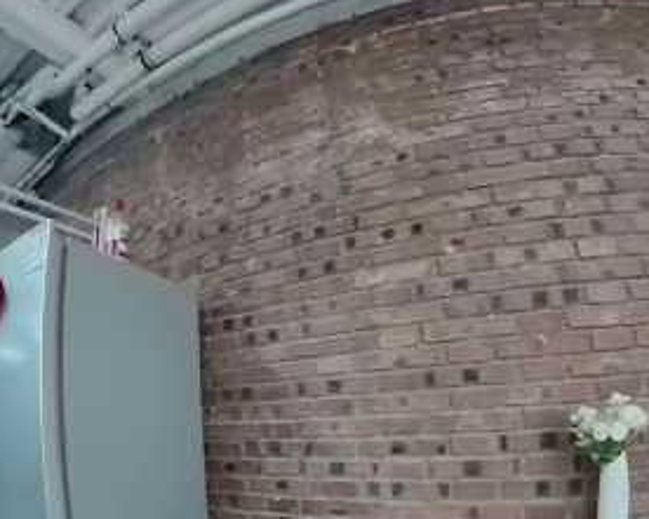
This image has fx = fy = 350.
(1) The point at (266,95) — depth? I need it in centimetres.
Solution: 143.2
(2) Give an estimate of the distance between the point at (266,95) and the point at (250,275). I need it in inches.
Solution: 29.6
